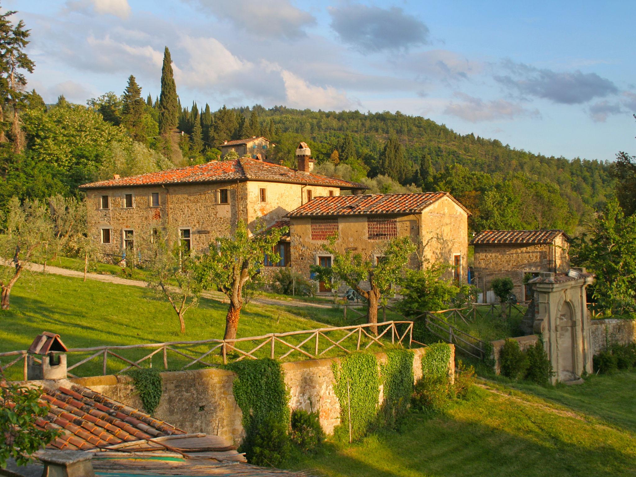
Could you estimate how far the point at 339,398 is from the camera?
1357 cm

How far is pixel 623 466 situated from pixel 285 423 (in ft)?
28.1

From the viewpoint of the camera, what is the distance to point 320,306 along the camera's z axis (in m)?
22.8

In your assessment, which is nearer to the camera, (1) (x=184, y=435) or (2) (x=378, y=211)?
(1) (x=184, y=435)

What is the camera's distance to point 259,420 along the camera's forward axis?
11.9 m

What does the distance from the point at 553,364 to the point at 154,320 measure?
14204 mm

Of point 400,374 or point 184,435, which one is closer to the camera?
point 184,435

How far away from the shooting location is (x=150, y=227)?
2872 centimetres

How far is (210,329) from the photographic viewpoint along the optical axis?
17156 mm

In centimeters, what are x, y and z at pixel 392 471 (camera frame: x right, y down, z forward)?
(159, 498, 1216)

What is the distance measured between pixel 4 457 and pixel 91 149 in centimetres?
4344

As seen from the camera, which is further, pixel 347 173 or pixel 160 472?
pixel 347 173

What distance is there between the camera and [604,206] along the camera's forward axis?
1056 inches

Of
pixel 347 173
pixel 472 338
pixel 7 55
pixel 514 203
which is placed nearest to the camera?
pixel 472 338

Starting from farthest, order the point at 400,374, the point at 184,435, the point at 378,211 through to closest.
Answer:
the point at 378,211 → the point at 400,374 → the point at 184,435

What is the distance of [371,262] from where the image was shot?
19141mm

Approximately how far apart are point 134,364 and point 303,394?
409 centimetres

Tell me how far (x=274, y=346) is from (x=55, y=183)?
2976 cm

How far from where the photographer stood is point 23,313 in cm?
1697

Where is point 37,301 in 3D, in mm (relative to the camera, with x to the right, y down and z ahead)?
(-9291, 2074, 18891)

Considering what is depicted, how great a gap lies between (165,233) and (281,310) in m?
11.3

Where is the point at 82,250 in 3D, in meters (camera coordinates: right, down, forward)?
(-11.08, 0.56, 26.77)

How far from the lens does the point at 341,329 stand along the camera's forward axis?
17.0 metres
